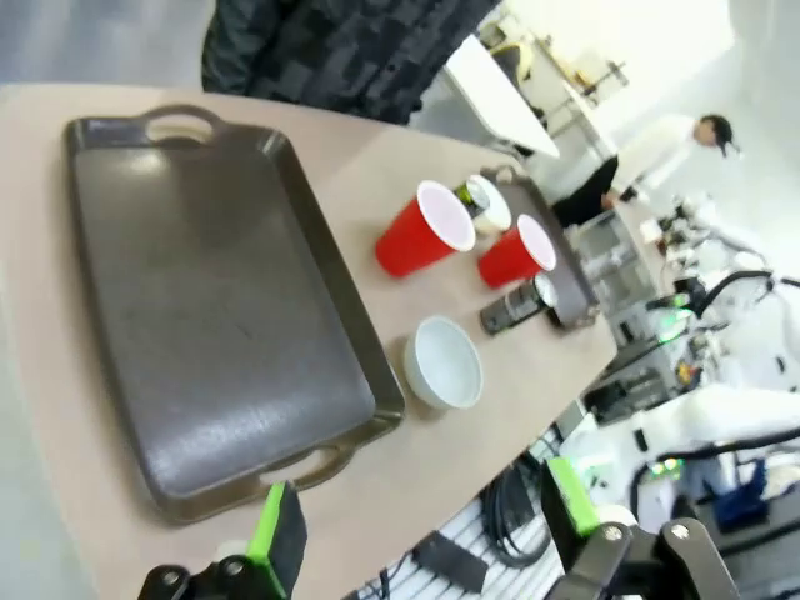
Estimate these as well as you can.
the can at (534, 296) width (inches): 1.8
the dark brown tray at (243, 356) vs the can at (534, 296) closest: dark brown tray
